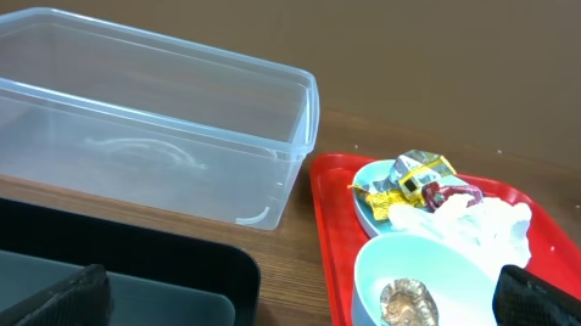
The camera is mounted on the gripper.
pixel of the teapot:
no teapot in this image
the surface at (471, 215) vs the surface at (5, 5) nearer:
the surface at (471, 215)
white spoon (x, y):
not in this picture
